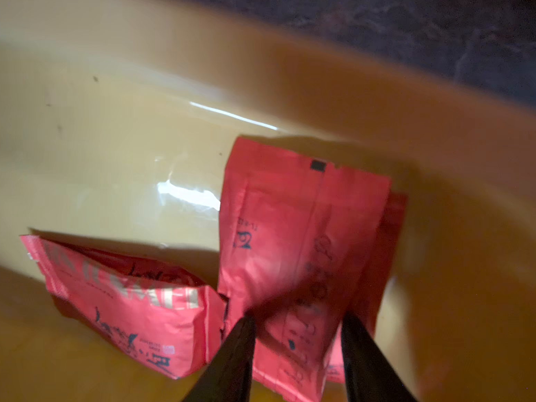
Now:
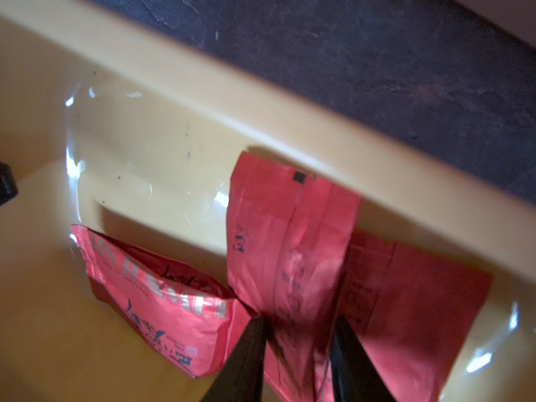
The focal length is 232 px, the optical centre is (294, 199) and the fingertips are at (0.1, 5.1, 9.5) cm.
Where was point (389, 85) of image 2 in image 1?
[293, 20]
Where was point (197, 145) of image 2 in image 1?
[65, 115]
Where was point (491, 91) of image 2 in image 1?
[397, 6]
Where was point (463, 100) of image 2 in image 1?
[370, 22]
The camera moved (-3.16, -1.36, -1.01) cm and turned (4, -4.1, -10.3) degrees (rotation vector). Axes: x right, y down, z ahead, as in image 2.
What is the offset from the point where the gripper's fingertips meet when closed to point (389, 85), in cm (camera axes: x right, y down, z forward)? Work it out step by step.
Match in image 1: (293, 20)
Lens distortion: small
Corrected for the turn = (293, 20) rotated by (-4, 4.1, 10.3) degrees = (338, 47)
Parallax in x = 338 − 389 = -51 px
Pixels from centre = 338 − 294 = 44 px
Depth = (focal length × move right − pixels from centre × move ahead) ÷ parallax = (232 × (-3.16) − 44 × (-1.01)) ÷ (-51) = (-733.12 − (-44.44)) ÷ (-51) = -688.68 ÷ (-51) = 13.5 cm
Right of the camera ≈ 5.5 cm
Down from the camera ≈ -6.2 cm
From the fingertips = (right, down, depth) − fingertips = (5.5, -6.2, 13.5) − (0.1, 5.1, 9.5) = (5.4, -11.3, 4.0) cm
Is that point where the fingertips would close? no
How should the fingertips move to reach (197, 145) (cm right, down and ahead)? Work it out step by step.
Match in image 1: (65, 115)
Lens distortion: small
Corrected for the turn = (65, 115) rotated by (-4, 4.1, 10.3) degrees = (116, 103)
Parallax in x = 116 − 197 = -81 px
Pixels from centre = 116 − 294 = -178 px
Depth = (focal length × move right − pixels from centre × move ahead) ÷ parallax = (232 × (-3.16) − (-178) × (-1.01)) ÷ (-81) = (-733.12 − 179.78) ÷ (-81) = -912.9 ÷ (-81) = 11.3 cm
Right of the camera = (x − centre x) × depth ÷ focal length = (197 − 294) × 11.3 ÷ 232 = -4.7 cm
Down from the camera = (y − centre y) × depth ÷ focal length = (145 − 199) × 11.3 ÷ 232 = -2.6 cm
From the fingertips = (right, down, depth) − fingertips = (-4.7, -2.6, 11.3) − (0.1, 5.1, 9.5) = (-4.8, -7.7, 1.8) cm
Is that point where the fingertips would close? no
